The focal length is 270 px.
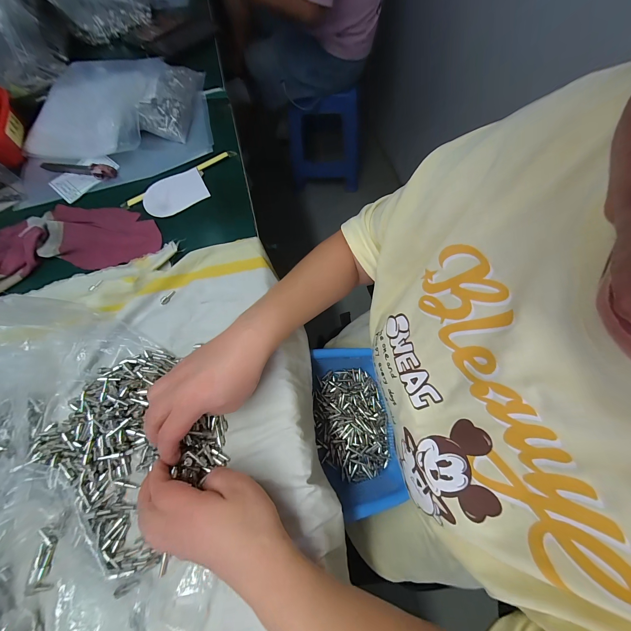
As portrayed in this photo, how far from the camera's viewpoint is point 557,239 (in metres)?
0.167

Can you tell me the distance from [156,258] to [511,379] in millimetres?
420

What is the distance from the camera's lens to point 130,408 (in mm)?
288

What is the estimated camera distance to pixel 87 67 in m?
0.506

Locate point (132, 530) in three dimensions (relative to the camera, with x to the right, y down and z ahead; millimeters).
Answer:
(-177, 208, 257)

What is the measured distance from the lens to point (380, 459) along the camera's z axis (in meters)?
0.412

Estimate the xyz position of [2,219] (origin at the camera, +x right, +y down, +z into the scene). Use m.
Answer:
(-0.504, -0.155, 0.428)

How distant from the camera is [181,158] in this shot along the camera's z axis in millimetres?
447

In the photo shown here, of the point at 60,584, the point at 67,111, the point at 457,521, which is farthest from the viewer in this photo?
the point at 67,111

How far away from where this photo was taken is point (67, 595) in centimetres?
23.6

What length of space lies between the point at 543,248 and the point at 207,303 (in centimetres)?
33.8

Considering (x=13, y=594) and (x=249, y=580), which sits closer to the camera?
(x=249, y=580)

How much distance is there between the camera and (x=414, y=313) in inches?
9.87

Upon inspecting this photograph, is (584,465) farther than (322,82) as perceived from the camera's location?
No

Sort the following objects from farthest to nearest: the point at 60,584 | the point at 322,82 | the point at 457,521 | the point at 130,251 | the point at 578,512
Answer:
1. the point at 322,82
2. the point at 130,251
3. the point at 60,584
4. the point at 457,521
5. the point at 578,512

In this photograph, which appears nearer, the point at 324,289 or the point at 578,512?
the point at 578,512

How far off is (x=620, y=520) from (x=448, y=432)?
0.305ft

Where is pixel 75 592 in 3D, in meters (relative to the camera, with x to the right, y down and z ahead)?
(-0.214, 0.248, 0.237)

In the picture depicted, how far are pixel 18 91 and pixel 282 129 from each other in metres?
1.077

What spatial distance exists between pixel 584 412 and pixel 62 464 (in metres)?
0.442

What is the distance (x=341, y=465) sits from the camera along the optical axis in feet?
1.310

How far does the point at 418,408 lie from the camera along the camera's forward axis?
0.787ft

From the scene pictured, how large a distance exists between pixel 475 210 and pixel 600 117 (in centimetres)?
7.3
